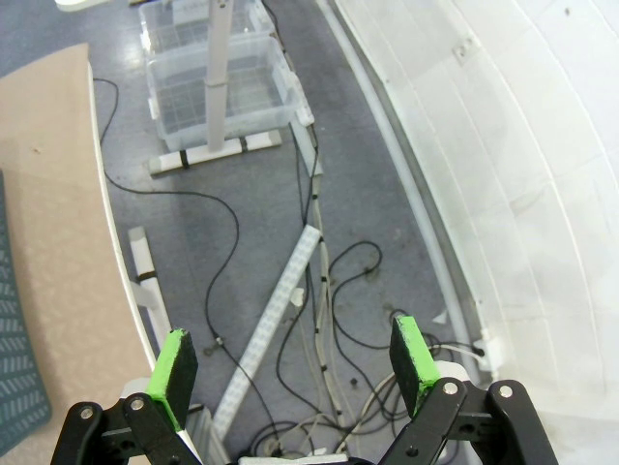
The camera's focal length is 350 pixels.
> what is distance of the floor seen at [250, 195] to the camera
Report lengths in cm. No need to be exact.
Roughly 123 cm from the viewpoint.
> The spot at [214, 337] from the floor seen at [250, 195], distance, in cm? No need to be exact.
About 51 cm.
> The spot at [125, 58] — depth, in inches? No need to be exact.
Around 48 in.
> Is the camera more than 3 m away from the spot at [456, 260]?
Nope
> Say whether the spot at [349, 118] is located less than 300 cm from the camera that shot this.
Yep
